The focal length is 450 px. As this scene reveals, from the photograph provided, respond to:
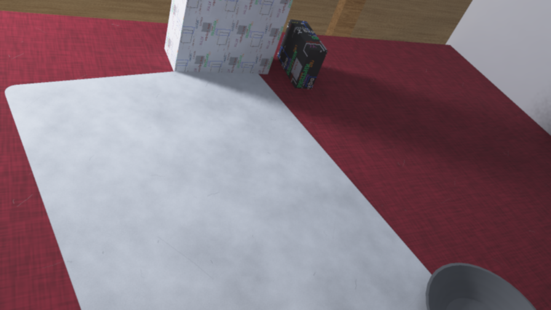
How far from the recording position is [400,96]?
0.78 metres

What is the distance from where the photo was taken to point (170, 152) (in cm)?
51.0

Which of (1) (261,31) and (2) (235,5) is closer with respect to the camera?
(2) (235,5)

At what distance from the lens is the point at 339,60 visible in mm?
806

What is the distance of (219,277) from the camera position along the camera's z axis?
1.354 feet

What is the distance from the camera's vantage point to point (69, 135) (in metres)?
0.48

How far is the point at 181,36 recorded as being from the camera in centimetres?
59.2

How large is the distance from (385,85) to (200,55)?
1.119 feet

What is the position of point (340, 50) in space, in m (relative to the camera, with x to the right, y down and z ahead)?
(0.123, -0.196, 0.838)

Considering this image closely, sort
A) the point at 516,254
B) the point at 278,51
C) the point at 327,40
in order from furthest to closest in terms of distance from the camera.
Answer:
the point at 327,40, the point at 278,51, the point at 516,254

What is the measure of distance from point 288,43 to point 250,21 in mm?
106

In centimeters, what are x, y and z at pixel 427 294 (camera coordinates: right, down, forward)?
(15.1, 13.8, 44.2)

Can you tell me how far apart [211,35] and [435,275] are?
1.344 ft

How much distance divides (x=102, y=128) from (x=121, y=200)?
0.349 feet

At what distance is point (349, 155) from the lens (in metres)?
0.61

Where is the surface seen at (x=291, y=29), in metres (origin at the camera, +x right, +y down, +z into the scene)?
(0.025, -0.196, 0.698)

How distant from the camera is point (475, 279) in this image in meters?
0.49

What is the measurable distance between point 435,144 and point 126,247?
0.49 m

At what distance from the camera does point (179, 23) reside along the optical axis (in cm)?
59.0

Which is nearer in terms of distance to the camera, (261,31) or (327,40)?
(261,31)

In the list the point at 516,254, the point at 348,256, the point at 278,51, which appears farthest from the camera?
the point at 278,51

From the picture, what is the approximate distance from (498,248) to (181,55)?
48.5 centimetres

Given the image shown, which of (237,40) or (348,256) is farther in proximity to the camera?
(237,40)
